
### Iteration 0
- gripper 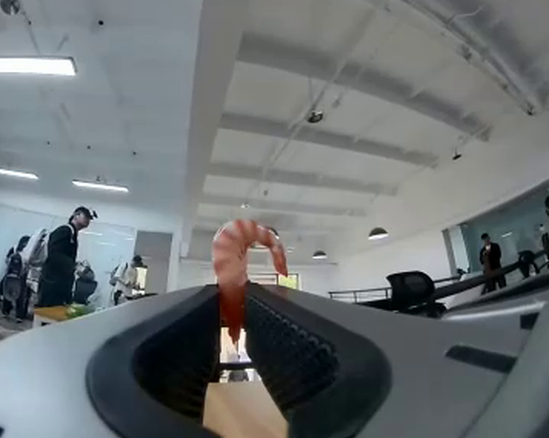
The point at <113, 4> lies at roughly 1.41 m from the camera.
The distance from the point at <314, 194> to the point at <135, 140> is 4.77 m.

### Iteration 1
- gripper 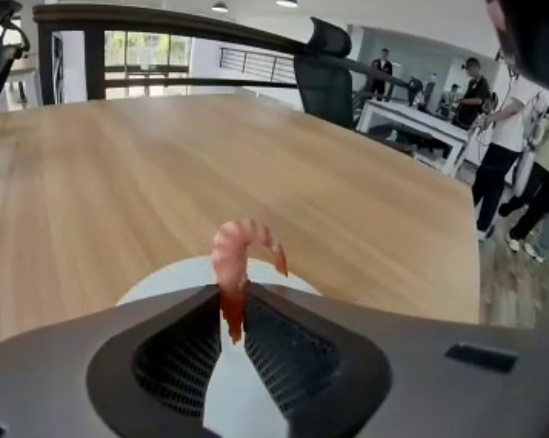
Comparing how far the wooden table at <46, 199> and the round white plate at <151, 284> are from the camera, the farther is the wooden table.
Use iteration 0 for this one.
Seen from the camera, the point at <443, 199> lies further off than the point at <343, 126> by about 1.56 m.
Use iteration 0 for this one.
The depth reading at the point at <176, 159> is 4.56 m.
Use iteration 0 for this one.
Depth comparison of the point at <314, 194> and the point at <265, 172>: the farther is the point at <314, 194>.
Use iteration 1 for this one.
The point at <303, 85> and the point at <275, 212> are 0.91 m apart.
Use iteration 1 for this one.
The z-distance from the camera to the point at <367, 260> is 0.24 m.
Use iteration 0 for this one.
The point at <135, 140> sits 3.80 m from the camera.
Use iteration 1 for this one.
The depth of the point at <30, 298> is 0.11 m.
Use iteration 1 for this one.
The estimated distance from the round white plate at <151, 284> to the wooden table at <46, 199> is 0.17 m.
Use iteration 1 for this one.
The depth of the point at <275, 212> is 0.26 m.
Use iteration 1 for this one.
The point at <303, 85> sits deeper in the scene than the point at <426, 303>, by 0.74 m.
